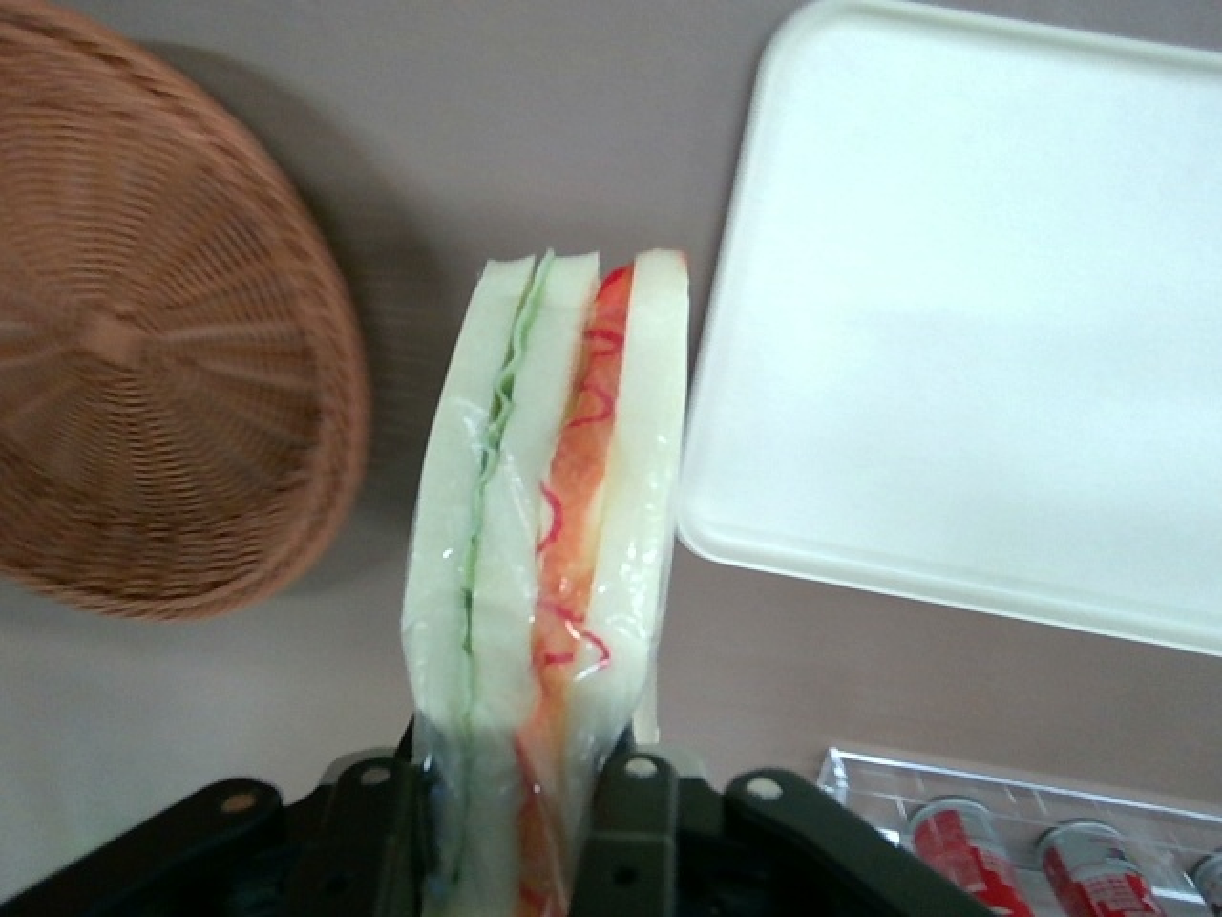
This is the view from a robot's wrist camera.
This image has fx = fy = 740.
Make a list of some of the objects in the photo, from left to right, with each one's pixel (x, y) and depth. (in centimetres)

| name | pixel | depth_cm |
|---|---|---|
| brown wicker basket | [184, 390] | 38.8 |
| red soda can | [957, 837] | 43.9 |
| white plastic tray | [963, 341] | 35.1 |
| red soda can | [1087, 866] | 43.0 |
| clear plastic bin | [1165, 843] | 45.6 |

